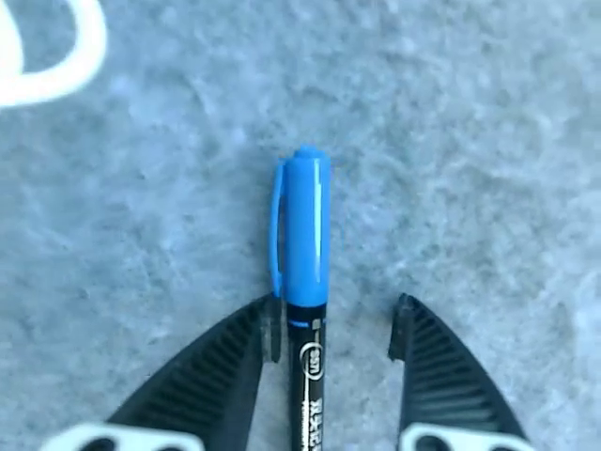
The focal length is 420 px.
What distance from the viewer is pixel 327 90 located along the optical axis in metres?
0.114

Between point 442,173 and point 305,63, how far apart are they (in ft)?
0.157

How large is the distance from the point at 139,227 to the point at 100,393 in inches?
2.07

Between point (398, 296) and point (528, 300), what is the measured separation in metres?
0.038

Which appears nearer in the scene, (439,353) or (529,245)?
(439,353)

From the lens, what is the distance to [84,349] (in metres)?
0.126

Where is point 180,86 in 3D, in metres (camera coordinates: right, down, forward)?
(-0.035, -0.037, 0.114)

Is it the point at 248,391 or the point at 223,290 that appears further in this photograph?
the point at 223,290

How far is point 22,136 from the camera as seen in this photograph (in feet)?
0.379

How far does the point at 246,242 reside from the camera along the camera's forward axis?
0.398ft

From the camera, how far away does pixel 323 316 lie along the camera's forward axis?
12.0 cm

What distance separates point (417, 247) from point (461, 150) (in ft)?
0.097

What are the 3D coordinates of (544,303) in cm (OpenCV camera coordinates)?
(6.8, 2.3, 12.5)

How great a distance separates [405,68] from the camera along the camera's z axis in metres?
0.113

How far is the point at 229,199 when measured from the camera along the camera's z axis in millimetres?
119

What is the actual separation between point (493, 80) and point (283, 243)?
7.2 cm

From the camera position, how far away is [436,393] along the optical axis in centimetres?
8.7

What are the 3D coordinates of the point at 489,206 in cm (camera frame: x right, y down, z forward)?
(5.0, -0.6, 12.0)

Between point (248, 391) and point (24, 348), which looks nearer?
point (248, 391)

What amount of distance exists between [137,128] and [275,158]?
3.8 cm

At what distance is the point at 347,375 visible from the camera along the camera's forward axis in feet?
0.422
